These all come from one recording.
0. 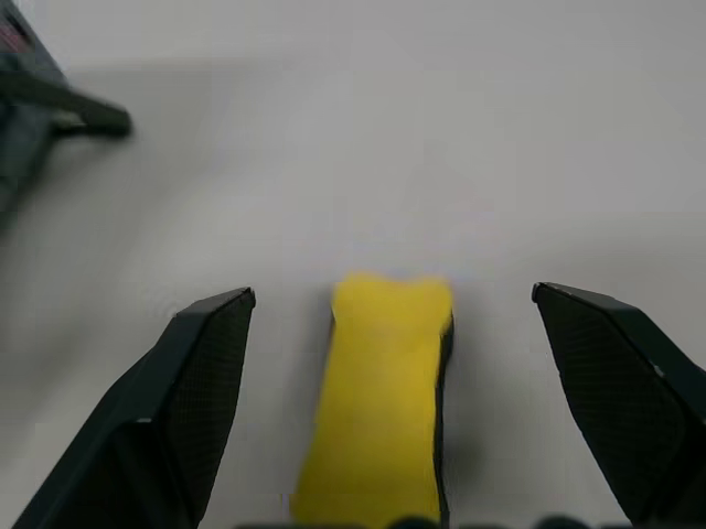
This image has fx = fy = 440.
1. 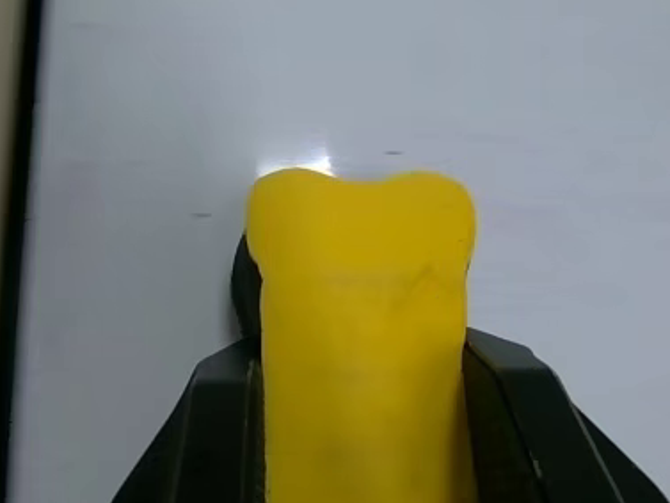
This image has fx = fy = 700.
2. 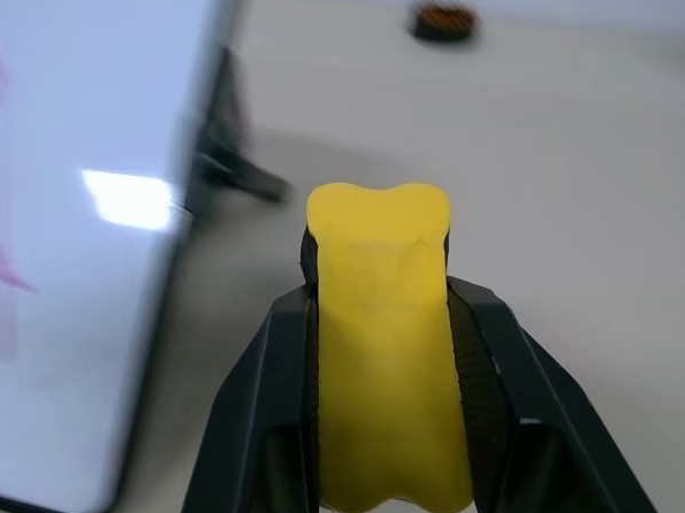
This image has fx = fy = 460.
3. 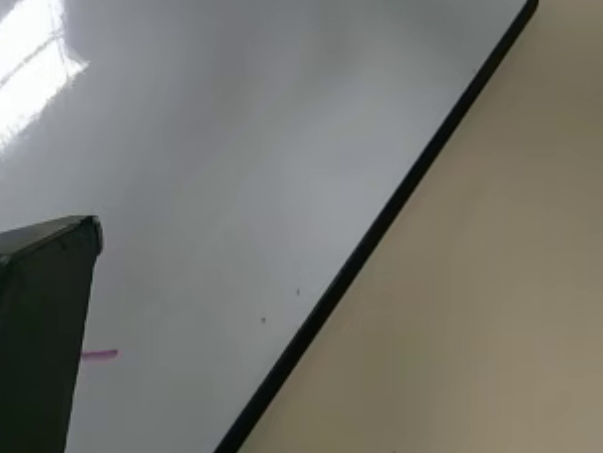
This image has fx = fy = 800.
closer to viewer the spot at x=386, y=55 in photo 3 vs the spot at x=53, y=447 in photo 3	The spot at x=53, y=447 in photo 3.
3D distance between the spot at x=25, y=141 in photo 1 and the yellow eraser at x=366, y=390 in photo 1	6.7 cm.
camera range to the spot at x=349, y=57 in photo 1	12.5 cm.
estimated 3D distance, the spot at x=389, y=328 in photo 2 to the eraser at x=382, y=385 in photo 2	1.1 cm.
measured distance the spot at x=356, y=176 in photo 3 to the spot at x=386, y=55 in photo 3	4.1 cm.
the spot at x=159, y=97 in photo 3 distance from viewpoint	19.6 cm.
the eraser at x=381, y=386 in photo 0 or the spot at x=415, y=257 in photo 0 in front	The eraser at x=381, y=386 in photo 0.
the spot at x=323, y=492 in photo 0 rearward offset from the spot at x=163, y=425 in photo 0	4.2 cm.
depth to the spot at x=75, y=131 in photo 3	18.3 cm.
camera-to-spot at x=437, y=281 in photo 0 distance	13.4 cm.
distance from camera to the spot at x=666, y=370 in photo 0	6.4 cm.
